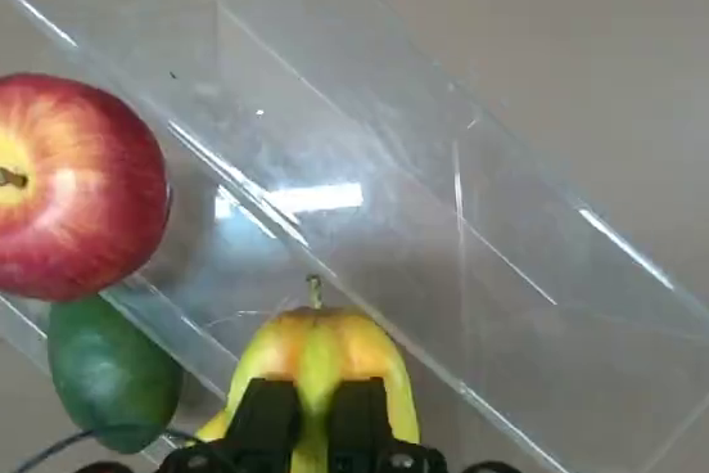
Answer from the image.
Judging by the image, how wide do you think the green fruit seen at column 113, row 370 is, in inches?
2.0 in
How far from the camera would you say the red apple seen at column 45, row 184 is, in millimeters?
154 mm
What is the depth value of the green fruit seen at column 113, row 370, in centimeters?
23.4 cm
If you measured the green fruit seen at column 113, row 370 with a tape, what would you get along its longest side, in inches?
3.1 in
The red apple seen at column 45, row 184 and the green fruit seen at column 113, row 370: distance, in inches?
4.5 in
